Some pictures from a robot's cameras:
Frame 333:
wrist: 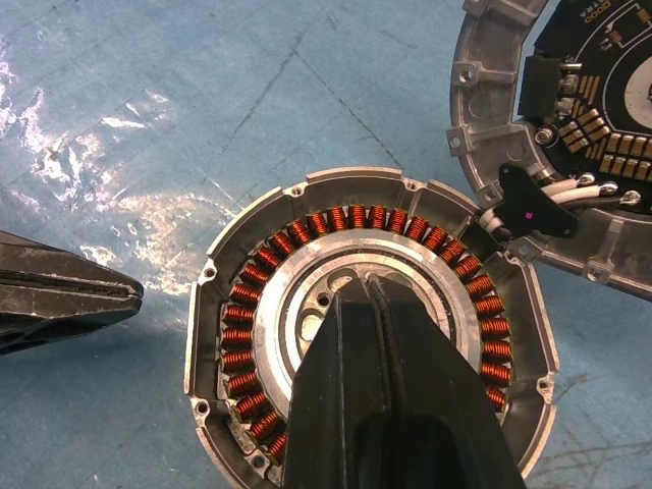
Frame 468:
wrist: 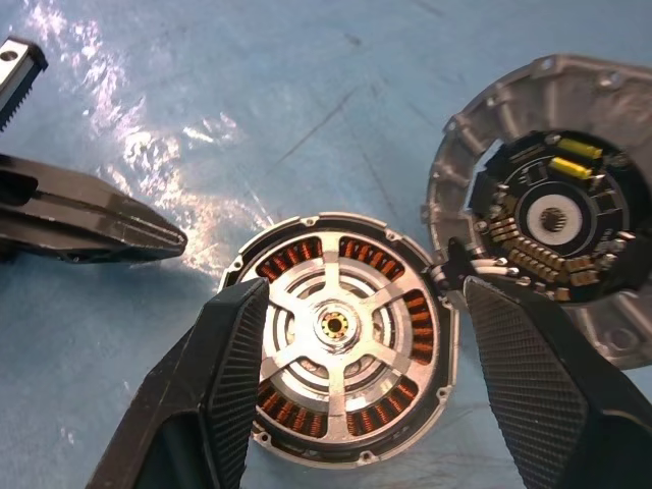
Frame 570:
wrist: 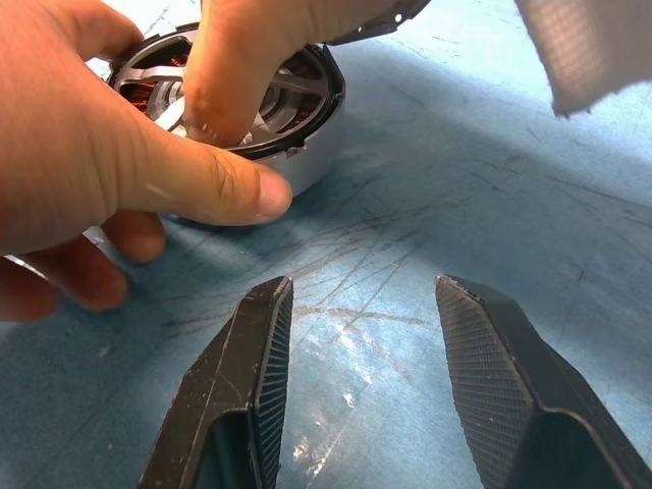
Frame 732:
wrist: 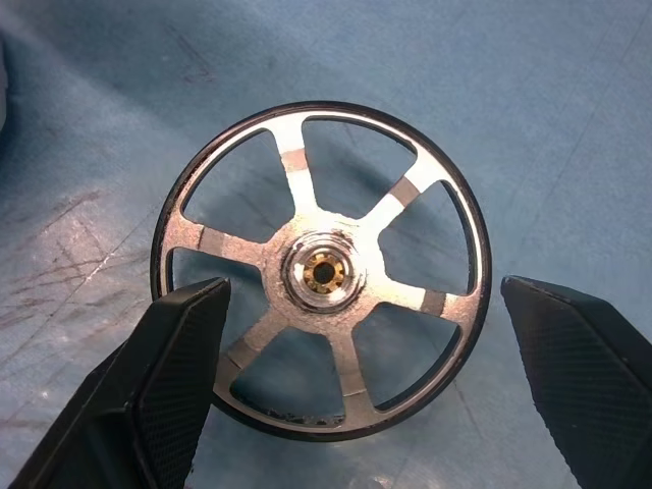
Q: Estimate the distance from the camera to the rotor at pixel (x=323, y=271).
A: Looks like 0.095 m.
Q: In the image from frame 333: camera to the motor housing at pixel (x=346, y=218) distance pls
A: 0.126 m or so.
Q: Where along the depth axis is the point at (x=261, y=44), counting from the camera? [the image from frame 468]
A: Roughly 0.248 m.
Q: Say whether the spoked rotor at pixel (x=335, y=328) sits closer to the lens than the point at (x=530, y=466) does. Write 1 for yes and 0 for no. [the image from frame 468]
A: 0
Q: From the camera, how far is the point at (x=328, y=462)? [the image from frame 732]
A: Approximately 0.117 m.
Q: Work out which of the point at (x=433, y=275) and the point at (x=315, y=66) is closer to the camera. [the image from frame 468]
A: The point at (x=433, y=275) is nearer.
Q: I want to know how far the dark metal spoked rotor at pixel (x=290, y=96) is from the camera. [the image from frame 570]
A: It's 0.156 m away.
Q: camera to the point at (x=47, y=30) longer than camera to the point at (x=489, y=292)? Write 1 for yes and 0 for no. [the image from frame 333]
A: 1
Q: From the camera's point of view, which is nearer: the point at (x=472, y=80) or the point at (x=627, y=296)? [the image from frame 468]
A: The point at (x=627, y=296), I think.
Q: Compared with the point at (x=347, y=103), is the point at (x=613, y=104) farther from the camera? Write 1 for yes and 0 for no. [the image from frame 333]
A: 0
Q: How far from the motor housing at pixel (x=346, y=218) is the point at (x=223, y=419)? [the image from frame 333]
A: Straight line: 0.067 m.
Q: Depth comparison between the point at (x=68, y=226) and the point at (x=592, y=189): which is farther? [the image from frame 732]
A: The point at (x=592, y=189) is further away.
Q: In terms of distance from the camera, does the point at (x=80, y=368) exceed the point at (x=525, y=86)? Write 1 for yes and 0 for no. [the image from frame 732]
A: 0
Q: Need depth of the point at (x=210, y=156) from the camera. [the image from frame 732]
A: About 0.104 m.
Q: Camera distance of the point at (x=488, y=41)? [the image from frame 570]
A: Roughly 0.242 m.
